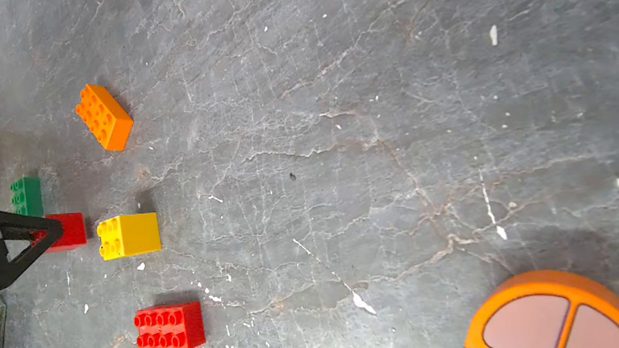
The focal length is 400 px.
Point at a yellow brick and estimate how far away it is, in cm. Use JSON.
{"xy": [130, 233], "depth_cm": 34.1}
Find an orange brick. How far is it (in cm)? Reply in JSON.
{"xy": [102, 114], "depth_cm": 37.5}
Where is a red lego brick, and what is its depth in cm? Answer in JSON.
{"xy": [170, 328], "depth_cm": 32.3}
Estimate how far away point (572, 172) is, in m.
0.18
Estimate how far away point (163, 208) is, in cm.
35.3
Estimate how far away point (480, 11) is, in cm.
19.8
